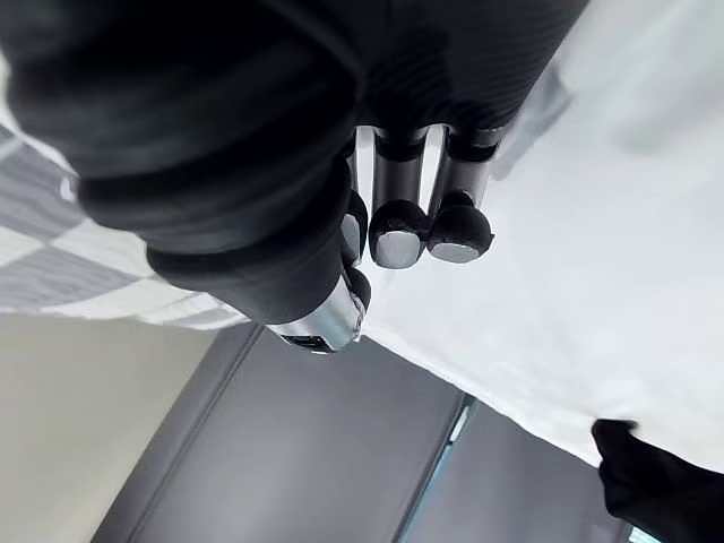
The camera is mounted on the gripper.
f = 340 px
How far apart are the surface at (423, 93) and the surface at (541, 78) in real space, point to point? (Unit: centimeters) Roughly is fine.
6 cm

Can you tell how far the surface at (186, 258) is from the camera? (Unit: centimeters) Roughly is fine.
6 cm

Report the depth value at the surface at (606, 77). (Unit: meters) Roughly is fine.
0.10 m

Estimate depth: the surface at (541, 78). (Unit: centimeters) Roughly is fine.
11 cm

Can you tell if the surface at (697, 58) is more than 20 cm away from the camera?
No

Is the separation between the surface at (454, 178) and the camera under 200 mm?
Yes

